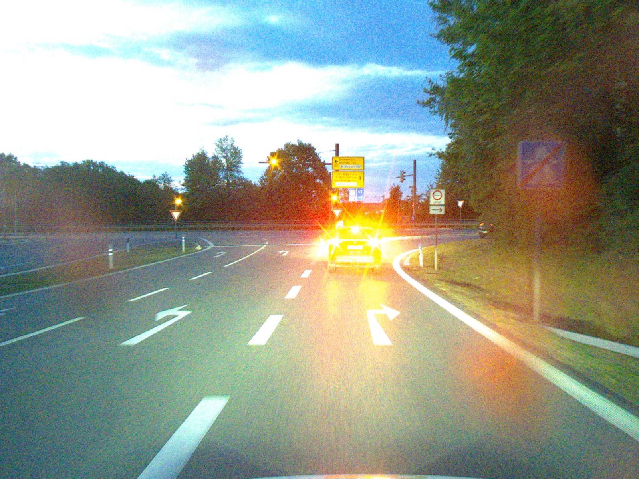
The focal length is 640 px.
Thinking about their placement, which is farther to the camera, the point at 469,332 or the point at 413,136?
the point at 413,136

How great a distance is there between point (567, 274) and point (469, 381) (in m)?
11.6

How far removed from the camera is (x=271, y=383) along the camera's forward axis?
6822 mm

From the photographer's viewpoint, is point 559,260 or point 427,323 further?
point 559,260

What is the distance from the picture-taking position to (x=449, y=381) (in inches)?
270

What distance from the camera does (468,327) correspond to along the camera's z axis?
35.4ft

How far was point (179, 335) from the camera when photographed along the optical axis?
10.3 metres

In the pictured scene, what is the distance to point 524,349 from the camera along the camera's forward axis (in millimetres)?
8892

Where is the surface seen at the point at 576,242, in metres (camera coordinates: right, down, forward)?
(7.88, 0.08, 19.51)

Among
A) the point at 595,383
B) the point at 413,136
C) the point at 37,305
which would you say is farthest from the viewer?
the point at 413,136

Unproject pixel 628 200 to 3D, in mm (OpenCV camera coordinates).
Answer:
(7015, -831, 14414)

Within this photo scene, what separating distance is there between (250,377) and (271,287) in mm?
10756

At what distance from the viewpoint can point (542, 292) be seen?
55.8 feet

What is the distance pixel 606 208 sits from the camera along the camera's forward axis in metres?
17.3

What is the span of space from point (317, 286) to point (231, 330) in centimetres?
752

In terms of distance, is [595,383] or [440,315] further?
[440,315]

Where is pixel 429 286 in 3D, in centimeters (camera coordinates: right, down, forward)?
(326, 131, 1889)

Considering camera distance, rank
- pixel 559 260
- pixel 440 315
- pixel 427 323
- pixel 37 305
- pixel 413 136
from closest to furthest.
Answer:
pixel 427 323
pixel 440 315
pixel 37 305
pixel 559 260
pixel 413 136

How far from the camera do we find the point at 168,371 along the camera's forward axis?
752 centimetres

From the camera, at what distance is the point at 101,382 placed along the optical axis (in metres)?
7.03

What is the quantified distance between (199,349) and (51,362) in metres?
1.84

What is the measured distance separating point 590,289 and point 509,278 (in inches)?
227

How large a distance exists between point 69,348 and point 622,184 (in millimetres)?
12136
